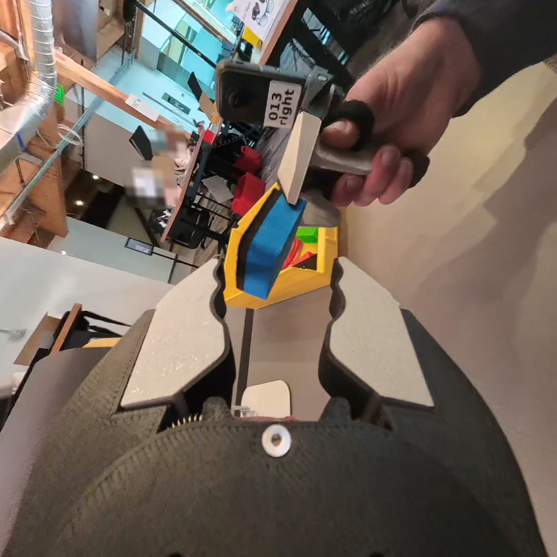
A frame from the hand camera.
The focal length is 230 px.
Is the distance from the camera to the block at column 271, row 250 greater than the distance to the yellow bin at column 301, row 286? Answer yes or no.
no
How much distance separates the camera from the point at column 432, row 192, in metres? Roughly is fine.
0.29
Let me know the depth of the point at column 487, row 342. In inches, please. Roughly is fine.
8
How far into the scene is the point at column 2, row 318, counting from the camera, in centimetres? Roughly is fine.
329
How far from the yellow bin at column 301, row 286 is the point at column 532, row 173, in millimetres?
294
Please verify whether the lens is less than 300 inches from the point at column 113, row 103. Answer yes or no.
yes
